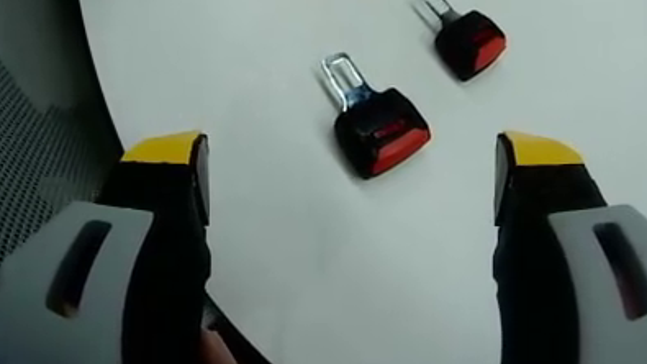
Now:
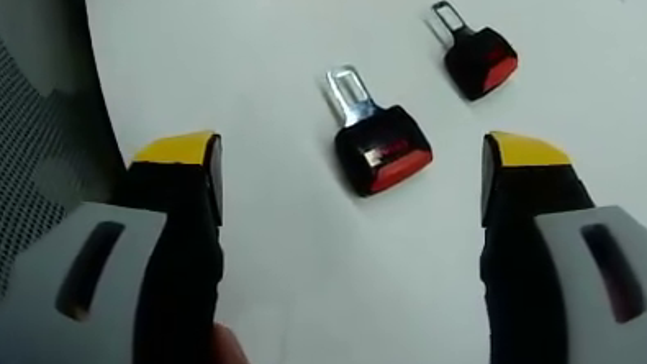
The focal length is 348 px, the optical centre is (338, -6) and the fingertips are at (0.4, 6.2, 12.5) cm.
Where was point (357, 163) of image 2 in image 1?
[358, 145]
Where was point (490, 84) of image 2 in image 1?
[480, 64]
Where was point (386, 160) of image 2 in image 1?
[385, 141]
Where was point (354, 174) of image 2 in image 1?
[355, 157]
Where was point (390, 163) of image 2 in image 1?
[389, 143]
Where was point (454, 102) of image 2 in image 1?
[446, 83]
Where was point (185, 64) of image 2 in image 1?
[182, 61]
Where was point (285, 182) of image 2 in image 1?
[287, 170]
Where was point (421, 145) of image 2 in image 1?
[419, 123]
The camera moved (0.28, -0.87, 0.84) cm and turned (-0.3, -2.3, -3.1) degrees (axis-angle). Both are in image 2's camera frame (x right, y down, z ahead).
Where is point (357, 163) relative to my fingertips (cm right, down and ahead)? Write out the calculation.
In image 1: (358, 145)
Lens distortion: too large to triangulate
Depth by eye ~ 19.0 cm
Right of the camera ~ 1.2 cm
Down from the camera ~ 10.0 cm
From the fingertips = (right, down, depth) - fingertips = (1.2, 10.0, 19.0) - (0.4, 6.2, 12.5) = (0.8, 3.8, 6.5) cm
Would closing now pinch that exact spot? no
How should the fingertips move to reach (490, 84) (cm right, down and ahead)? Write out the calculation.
In image 1: (480, 64)
Lens distortion: too large to triangulate
Depth by eye ~ 25.1 cm
Right of the camera ~ 12.1 cm
Down from the camera ~ 7.1 cm
From the fingertips = (right, down, depth) - fingertips = (12.1, 7.1, 25.1) - (0.4, 6.2, 12.5) = (11.7, 0.9, 12.6) cm
Would closing now pinch that exact spot? no
